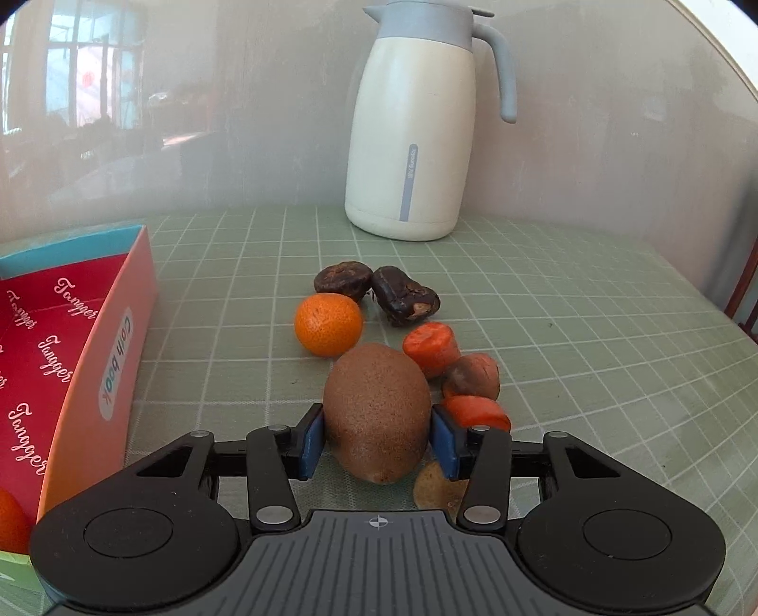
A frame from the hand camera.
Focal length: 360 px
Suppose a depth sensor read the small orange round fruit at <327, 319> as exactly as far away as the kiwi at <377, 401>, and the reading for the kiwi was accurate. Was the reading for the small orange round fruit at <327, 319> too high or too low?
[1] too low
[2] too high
[1]

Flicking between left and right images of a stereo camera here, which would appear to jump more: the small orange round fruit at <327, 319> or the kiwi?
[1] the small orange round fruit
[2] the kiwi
[2]

